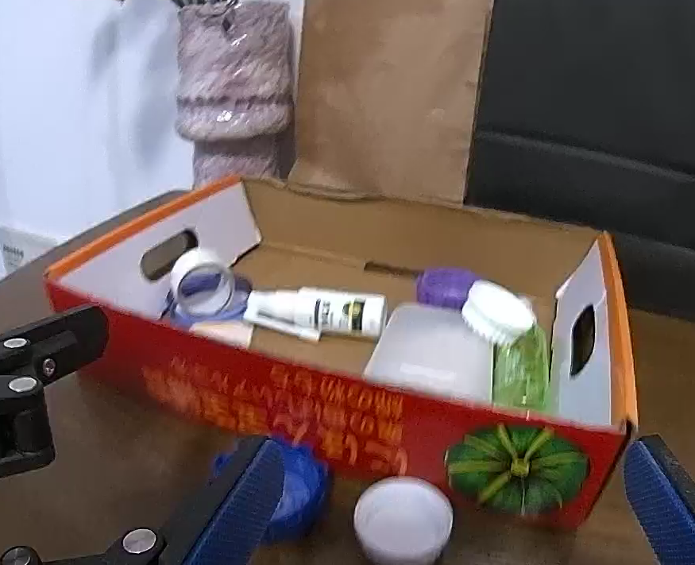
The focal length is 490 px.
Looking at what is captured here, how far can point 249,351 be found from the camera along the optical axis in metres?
0.200

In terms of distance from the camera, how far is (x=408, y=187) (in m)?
0.451

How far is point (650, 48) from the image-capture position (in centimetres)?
28.7

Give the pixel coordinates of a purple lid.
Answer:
(447, 285)

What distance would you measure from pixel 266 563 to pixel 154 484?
0.242ft

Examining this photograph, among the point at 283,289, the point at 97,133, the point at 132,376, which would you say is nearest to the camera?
the point at 132,376

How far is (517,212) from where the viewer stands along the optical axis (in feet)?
1.255

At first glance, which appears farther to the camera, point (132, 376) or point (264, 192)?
point (264, 192)

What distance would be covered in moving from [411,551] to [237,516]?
0.109 meters

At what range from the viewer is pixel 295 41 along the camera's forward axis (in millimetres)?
512

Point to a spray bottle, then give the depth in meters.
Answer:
(320, 311), 0.316 meters

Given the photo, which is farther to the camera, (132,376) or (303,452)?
(132,376)

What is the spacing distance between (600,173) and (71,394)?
414 mm

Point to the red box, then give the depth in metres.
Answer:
(384, 424), 0.189 metres

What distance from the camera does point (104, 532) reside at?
0.614ft

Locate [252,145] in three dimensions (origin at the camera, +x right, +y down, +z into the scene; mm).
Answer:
(-105, -144, 503)

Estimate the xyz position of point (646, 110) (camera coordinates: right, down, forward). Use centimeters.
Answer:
(22.2, -13.7, 30.7)

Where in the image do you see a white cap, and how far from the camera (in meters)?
[403, 524], 0.180 meters

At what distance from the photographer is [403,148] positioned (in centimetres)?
44.3

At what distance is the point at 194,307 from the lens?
33.3 cm

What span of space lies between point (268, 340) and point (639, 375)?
0.828ft

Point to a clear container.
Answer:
(431, 357)

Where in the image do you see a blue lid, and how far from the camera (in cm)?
(296, 488), 19.5 cm
